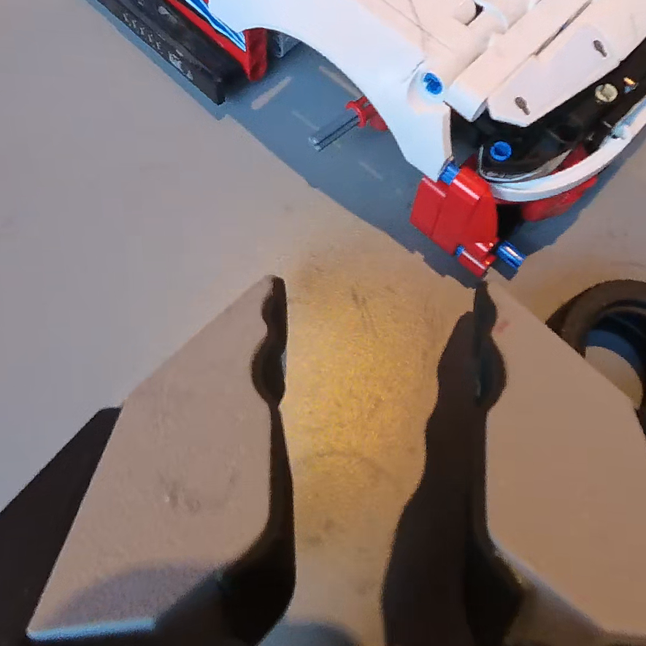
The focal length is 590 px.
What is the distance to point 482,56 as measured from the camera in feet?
0.425

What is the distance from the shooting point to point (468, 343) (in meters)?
0.160

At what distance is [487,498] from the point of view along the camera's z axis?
7.5 cm

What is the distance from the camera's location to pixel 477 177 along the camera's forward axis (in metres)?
0.139

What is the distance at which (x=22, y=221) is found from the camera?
6.61 inches

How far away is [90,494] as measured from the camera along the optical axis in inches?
3.20

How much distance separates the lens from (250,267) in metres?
0.165

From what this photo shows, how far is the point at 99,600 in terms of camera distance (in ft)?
0.221

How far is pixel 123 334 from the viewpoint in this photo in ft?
0.519
